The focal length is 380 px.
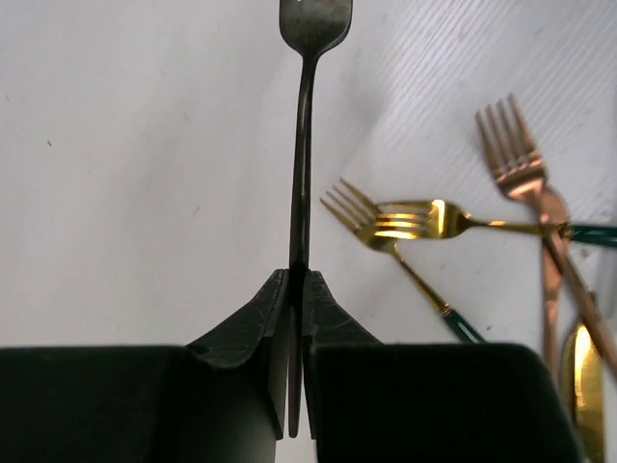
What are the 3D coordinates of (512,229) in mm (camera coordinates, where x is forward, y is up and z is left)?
(224, 5, -120)

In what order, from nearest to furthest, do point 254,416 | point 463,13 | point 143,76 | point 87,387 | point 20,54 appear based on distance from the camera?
1. point 87,387
2. point 254,416
3. point 463,13
4. point 143,76
5. point 20,54

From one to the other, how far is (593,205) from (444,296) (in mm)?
97

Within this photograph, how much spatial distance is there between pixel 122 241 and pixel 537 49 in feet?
1.02

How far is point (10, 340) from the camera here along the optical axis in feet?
1.18

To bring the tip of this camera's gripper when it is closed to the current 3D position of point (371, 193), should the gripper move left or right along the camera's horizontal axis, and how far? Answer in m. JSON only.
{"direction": "right", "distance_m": 0.044}

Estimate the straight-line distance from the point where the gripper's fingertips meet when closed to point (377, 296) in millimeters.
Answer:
118

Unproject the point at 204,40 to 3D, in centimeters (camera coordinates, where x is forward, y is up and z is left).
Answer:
(25.1, 13.1, 7.1)

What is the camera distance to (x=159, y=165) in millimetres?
279

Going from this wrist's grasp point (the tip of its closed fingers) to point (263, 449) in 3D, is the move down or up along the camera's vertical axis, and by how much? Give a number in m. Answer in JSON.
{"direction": "down", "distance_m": 0.028}

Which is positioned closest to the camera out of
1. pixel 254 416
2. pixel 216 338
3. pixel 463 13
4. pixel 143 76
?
pixel 254 416

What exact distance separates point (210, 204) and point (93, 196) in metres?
0.11

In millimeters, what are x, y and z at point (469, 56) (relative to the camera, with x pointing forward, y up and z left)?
(213, 103, -90)

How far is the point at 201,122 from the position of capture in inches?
10.37

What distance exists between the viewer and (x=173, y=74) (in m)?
0.26

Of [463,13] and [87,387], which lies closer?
[87,387]

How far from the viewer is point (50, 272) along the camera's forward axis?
32.8 cm

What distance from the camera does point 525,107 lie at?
210mm

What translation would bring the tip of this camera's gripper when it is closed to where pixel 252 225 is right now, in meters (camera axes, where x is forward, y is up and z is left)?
(0.118, 0.025, 0.036)

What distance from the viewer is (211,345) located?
75 mm

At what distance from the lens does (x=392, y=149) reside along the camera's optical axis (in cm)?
23.3

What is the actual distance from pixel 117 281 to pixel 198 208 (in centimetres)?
10.2

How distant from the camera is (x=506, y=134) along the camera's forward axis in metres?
0.21

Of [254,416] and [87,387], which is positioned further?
[254,416]

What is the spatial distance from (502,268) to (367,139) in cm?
11.5

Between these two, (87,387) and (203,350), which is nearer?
(87,387)

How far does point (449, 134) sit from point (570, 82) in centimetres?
6.6
